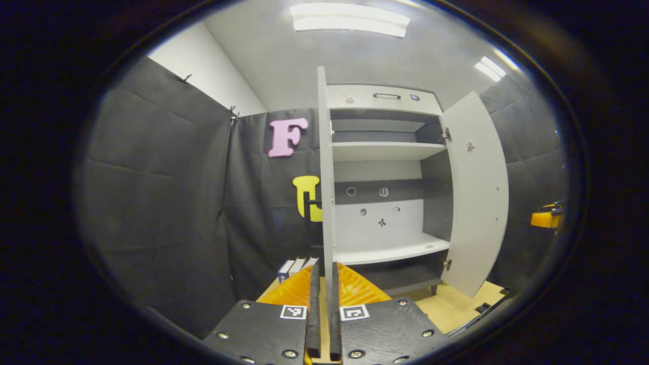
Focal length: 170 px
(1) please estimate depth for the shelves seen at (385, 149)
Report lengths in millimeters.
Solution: roughly 619 mm
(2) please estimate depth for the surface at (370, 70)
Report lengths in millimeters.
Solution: roughly 1788 mm
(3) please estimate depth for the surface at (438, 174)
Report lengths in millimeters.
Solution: roughly 645 mm
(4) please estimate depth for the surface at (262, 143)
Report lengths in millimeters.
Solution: roughly 1143 mm
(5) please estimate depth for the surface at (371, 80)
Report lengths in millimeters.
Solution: roughly 2045 mm
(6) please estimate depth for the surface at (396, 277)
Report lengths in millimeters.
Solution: roughly 613 mm
